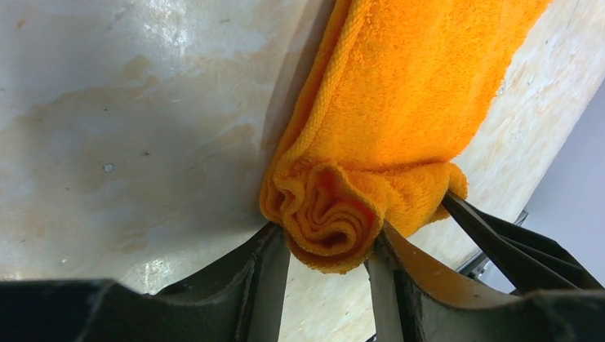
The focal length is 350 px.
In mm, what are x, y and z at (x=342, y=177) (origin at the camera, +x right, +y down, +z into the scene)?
(15, 2, 128)

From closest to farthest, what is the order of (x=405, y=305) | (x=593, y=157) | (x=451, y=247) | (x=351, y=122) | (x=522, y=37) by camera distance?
(x=405, y=305) < (x=351, y=122) < (x=522, y=37) < (x=451, y=247) < (x=593, y=157)

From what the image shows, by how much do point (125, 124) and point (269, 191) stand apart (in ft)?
0.18

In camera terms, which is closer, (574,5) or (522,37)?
(522,37)

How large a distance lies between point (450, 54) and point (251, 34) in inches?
3.69

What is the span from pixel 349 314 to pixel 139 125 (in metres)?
0.23

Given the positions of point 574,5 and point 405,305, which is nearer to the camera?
point 405,305

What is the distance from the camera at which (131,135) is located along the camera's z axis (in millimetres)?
91

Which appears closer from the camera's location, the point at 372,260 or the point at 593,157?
the point at 372,260

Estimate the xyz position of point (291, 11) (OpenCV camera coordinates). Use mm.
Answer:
(-3, -46, 103)

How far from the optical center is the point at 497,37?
0.17 m

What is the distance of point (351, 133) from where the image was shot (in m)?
0.14

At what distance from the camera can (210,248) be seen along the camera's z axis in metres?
0.13

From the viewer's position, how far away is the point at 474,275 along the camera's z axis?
1.788 feet

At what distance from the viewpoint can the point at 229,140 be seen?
0.367 feet

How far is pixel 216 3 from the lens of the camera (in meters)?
0.09

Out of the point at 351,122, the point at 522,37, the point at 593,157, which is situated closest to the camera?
the point at 351,122

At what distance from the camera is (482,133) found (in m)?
0.27

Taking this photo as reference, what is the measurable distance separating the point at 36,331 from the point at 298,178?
0.10 metres

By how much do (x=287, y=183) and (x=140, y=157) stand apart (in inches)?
1.92

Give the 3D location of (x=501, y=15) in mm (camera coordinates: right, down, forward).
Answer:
(93, -72, 158)

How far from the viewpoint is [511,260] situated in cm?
15.5

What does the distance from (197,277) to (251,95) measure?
55 mm
